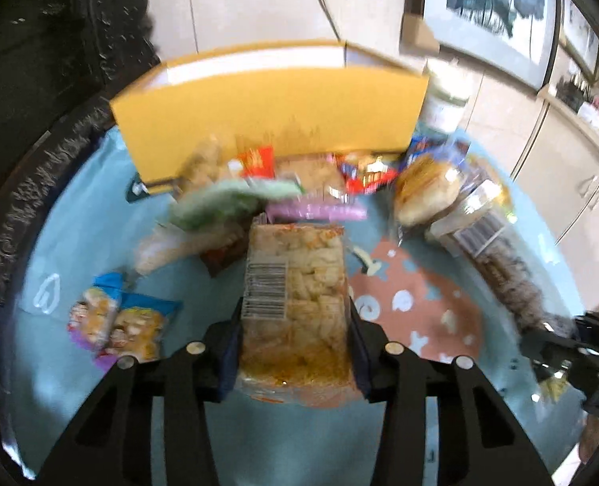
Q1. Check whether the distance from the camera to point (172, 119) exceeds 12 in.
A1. no

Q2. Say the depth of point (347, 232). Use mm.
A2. 212 mm

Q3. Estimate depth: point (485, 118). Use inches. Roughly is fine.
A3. 23 in

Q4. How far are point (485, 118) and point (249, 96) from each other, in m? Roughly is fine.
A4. 0.85 m

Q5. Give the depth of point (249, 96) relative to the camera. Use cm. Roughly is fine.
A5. 18 cm

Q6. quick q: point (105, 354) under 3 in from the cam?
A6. no

